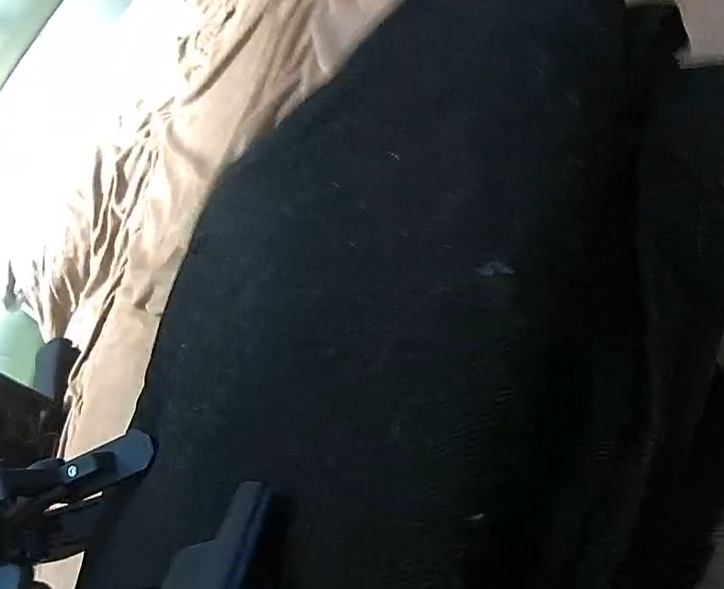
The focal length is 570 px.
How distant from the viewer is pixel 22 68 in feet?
3.876

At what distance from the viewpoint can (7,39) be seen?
1183mm

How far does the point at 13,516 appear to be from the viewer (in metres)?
0.164

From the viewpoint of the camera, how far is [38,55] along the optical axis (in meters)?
1.214

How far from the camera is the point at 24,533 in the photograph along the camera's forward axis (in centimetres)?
16.8

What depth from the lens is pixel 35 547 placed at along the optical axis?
17.0 centimetres
